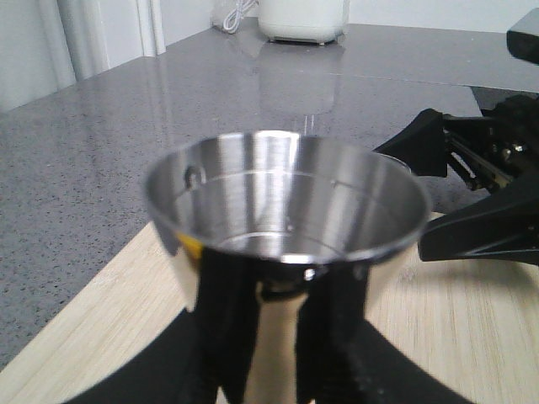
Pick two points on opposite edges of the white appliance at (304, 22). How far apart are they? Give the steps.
Physical size ≈ 20.7 cm
Edges: (258, 22), (347, 22)
Size in pixels = 347 - 258 = 89 px
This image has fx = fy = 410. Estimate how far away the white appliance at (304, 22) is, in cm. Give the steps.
Depth = focal length × physical size / size in pixels = 410 × 20.7 / 89 = 95.4 cm
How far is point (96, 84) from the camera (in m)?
0.672
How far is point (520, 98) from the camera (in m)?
0.272
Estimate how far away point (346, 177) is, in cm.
11.0
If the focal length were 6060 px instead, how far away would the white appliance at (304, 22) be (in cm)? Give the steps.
Depth = focal length × physical size / size in pixels = 6060 × 20.7 / 89 = 1409.5 cm
